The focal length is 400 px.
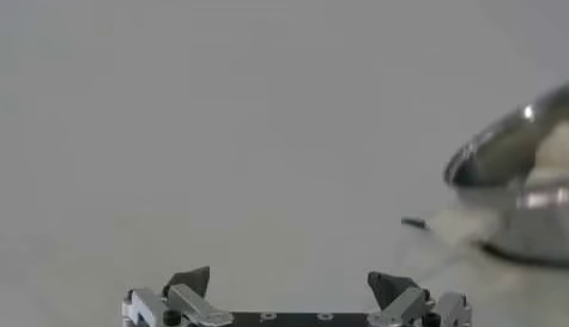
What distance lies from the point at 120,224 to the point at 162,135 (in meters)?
0.17

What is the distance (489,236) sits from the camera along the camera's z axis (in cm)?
35.4

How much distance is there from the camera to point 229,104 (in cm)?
64.5

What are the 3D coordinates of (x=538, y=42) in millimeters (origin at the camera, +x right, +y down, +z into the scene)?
(408, -194, 655)

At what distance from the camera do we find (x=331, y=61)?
2.116ft

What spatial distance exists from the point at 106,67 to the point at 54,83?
88 millimetres

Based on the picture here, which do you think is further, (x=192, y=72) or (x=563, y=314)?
(x=192, y=72)

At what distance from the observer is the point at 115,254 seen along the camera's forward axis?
662 mm

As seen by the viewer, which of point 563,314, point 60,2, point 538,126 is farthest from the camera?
point 60,2

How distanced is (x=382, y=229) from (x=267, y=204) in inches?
7.97

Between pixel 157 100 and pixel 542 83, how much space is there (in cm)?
62.8

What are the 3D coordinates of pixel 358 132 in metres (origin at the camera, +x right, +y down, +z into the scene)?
(0.122, -0.051, 0.659)

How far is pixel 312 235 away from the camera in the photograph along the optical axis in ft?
2.22

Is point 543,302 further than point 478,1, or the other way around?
point 478,1

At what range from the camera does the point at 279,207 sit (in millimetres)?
668

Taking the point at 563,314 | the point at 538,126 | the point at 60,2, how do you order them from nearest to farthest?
the point at 563,314
the point at 538,126
the point at 60,2

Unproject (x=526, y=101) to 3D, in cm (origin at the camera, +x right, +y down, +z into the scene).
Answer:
(39.7, -10.1, 66.4)

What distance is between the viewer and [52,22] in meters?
0.62

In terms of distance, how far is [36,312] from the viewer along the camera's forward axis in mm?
664

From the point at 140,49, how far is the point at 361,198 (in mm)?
435

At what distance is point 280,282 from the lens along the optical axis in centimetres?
68.2

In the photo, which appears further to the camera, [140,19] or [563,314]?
[140,19]

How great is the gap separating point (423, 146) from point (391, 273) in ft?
0.74
